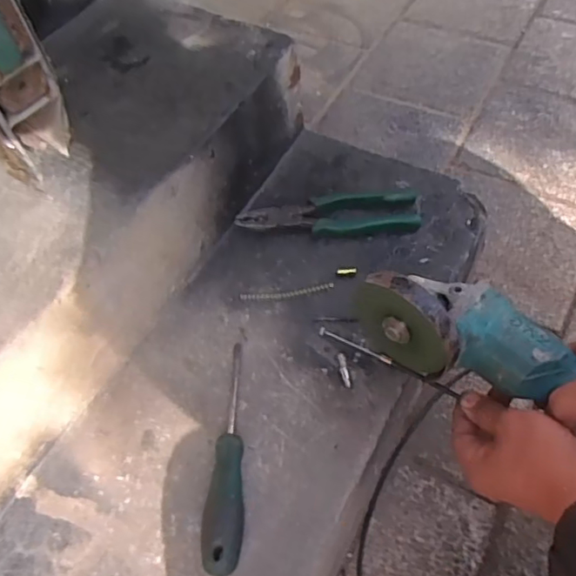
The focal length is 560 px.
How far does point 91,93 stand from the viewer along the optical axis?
57.6 centimetres

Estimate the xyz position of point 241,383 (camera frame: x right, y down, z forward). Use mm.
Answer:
(-45, 92, 539)

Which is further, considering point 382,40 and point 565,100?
point 382,40

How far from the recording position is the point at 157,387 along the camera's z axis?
540mm

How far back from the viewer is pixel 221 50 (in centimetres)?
61.0

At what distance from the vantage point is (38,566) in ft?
1.502

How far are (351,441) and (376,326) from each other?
120 millimetres

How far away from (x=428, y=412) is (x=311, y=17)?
2.908 feet

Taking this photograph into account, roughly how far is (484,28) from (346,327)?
86.8cm

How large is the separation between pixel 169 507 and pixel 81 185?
296mm

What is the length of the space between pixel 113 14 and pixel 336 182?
0.327 m

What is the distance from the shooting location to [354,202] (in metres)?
0.643

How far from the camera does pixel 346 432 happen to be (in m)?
0.503

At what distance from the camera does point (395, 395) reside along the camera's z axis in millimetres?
524

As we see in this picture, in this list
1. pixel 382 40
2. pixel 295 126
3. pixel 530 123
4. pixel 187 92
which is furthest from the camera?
pixel 382 40

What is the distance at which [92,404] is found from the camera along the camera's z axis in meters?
0.537

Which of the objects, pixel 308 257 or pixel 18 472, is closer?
pixel 18 472

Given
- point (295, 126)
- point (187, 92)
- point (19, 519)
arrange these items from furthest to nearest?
point (295, 126), point (187, 92), point (19, 519)

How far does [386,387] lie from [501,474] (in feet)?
0.437

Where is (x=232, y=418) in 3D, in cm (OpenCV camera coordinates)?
(-5.1, 12.1, 51.6)

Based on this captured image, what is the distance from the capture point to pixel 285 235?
63.4 cm

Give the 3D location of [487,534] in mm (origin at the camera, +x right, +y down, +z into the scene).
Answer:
(219, 270, 611)

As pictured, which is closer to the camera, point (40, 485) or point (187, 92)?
point (40, 485)
